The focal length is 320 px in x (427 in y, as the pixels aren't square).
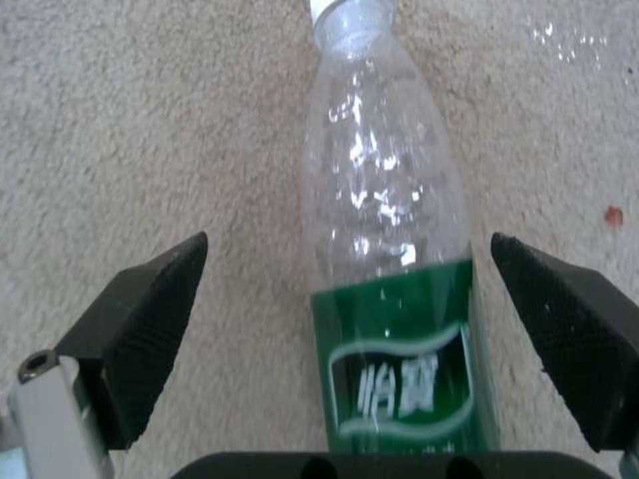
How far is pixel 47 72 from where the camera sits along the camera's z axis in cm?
14.8

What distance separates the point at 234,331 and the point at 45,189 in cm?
9.8

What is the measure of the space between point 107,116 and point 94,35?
0.099 ft

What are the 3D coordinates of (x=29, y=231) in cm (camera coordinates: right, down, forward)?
(-12.9, -0.2, 14.3)

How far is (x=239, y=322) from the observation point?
14.3 cm

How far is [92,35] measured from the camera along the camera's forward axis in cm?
15.0

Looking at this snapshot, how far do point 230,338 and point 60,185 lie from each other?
0.093 meters

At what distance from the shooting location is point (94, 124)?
0.147 metres

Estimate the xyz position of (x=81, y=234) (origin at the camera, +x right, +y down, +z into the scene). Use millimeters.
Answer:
(-106, -2, 144)

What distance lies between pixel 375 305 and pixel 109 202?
12.3 cm

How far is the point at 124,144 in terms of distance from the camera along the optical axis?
147 millimetres

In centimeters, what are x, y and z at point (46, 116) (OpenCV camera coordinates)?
(-12.4, -4.2, 14.7)

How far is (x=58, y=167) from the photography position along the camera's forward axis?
14.6cm

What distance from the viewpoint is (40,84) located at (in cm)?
14.7

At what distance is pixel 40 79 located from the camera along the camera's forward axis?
0.147 meters

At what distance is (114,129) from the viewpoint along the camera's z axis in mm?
148
